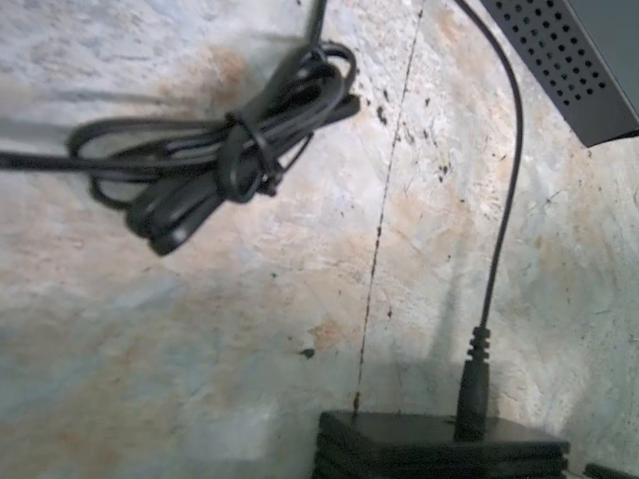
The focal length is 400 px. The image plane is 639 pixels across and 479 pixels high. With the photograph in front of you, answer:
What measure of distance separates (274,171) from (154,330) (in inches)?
1.58

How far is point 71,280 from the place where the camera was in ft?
0.287

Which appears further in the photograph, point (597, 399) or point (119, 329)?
point (597, 399)

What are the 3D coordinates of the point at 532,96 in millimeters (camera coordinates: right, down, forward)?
(84, -53, 147)

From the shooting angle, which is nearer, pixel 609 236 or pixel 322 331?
pixel 322 331

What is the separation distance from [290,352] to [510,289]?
0.269 ft

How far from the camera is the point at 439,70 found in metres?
0.130

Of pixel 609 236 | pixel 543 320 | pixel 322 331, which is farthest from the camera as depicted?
pixel 609 236

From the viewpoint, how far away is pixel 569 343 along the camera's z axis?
14.0 centimetres

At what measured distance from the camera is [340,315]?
0.106m

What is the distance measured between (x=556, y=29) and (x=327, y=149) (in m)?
0.094

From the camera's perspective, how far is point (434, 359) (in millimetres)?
115

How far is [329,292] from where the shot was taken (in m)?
0.106

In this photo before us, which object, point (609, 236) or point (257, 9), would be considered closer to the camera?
point (257, 9)

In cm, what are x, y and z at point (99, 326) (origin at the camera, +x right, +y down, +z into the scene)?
(-4.2, 1.7, 8.8)

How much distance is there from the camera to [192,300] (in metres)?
0.094

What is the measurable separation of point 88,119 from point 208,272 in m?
0.036

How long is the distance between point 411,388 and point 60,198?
92 mm

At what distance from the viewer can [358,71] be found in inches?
4.67

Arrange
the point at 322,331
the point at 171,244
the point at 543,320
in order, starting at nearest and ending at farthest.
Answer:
the point at 171,244 < the point at 322,331 < the point at 543,320

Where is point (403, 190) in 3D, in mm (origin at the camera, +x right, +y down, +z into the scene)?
(26, -14, 119)

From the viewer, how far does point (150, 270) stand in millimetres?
92

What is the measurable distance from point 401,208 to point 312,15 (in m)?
0.054
